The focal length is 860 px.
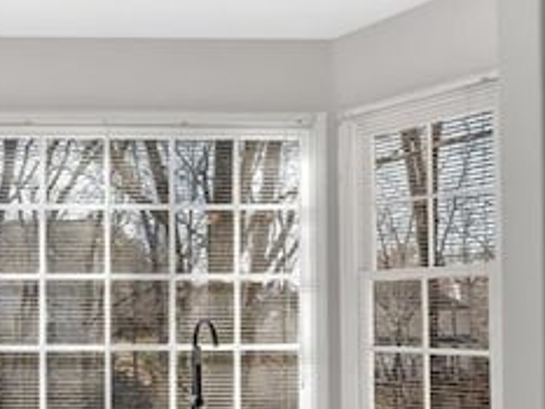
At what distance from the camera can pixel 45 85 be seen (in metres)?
3.95

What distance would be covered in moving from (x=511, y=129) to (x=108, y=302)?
3.17 metres

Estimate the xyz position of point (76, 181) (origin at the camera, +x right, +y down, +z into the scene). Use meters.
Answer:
(-0.91, -0.11, 3.96)

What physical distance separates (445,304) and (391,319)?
0.28 m

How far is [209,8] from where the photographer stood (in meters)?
3.67

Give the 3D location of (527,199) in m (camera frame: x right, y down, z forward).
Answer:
(0.25, 0.00, 0.92)

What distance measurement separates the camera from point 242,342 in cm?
400

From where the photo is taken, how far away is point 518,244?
37.3 inches

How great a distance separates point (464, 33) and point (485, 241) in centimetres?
83

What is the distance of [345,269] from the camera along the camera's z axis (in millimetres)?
4025

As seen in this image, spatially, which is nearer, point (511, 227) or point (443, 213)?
point (511, 227)

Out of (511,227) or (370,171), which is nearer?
(511,227)

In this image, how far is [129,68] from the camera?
404cm

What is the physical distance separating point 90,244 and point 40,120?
0.61m

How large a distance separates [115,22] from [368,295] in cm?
164

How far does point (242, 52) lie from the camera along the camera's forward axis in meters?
4.14

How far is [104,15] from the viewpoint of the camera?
370 cm

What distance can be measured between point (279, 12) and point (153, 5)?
53 cm

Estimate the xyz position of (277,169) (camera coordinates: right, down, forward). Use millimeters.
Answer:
(10, -157, 4133)

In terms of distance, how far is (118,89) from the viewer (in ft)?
13.2
